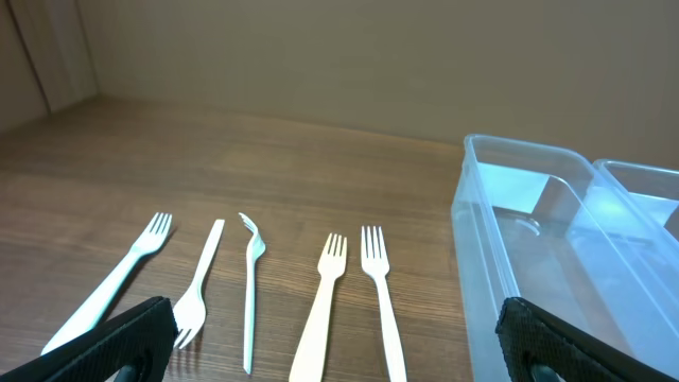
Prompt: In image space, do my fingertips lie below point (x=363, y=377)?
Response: No

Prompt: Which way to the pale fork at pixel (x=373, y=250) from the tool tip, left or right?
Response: right

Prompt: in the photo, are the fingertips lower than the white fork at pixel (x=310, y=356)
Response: No

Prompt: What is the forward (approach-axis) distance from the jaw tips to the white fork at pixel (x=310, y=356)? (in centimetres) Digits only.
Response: 10.6

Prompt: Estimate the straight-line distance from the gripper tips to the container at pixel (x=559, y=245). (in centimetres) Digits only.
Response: 39.9

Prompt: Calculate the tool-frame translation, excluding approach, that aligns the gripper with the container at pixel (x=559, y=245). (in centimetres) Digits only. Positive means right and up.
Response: [25.6, -16.0]

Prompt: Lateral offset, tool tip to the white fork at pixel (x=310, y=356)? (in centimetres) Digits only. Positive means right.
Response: -2.2

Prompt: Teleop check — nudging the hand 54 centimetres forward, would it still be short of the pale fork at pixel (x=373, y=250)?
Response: No

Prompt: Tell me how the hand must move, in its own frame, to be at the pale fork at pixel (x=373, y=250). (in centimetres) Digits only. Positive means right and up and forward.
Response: [3.5, -14.2, 22.7]

